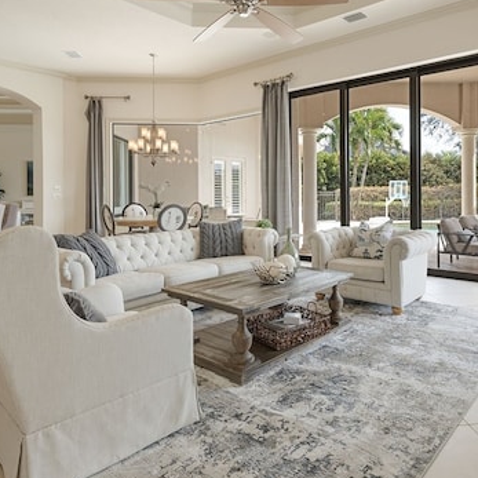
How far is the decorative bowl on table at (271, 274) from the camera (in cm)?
317.8
